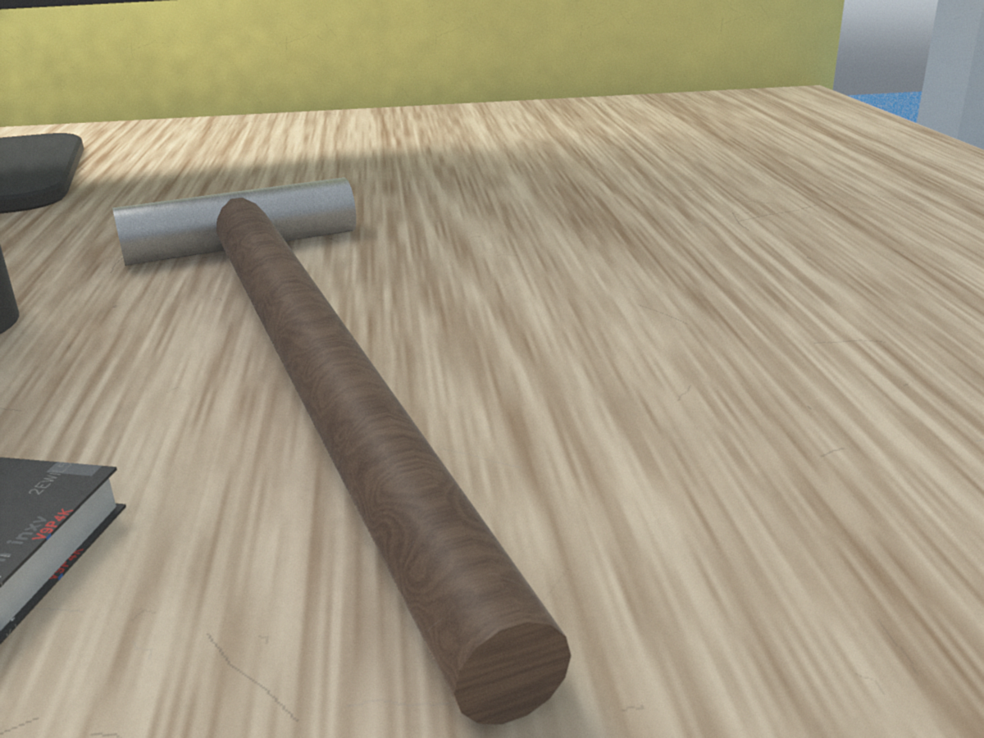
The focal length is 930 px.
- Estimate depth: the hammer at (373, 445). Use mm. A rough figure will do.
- Roughly 238 mm
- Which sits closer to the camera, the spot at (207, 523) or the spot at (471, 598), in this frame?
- The spot at (471, 598)
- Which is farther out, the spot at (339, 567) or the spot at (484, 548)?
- The spot at (339, 567)
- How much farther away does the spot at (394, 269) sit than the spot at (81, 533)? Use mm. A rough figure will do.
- Roughly 179 mm
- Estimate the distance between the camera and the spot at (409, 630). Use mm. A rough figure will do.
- Roughly 212 mm
